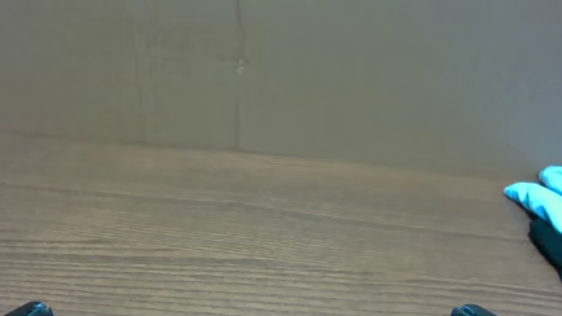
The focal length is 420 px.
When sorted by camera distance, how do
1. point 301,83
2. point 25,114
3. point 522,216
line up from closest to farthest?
point 522,216 → point 301,83 → point 25,114

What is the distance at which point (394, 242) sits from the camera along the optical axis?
1.479 feet

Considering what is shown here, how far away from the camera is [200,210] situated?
1.585 feet

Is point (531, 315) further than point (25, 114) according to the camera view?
No

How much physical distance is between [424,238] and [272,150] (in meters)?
0.260

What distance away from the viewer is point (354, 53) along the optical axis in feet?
1.858

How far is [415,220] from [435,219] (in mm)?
26

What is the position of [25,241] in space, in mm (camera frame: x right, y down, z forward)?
(-260, 85, 405)

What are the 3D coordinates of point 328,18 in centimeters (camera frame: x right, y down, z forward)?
(6.0, -17.8, 55.0)

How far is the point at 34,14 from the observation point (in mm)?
571

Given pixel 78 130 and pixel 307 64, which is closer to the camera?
pixel 307 64

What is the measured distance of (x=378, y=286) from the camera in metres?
0.386

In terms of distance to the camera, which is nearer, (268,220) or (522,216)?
(268,220)

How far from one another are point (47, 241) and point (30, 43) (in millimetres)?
337

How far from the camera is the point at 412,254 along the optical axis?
0.434 m

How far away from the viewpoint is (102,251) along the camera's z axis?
1.310ft

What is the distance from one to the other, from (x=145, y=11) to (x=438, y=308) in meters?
0.495

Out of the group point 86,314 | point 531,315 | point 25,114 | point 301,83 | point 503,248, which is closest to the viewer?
point 86,314

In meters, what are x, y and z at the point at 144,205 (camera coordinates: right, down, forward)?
(-0.161, 0.056, 0.483)

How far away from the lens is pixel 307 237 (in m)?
0.449

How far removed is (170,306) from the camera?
1.122 ft

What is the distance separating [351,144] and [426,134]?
104 millimetres

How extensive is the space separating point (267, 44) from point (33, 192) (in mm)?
354
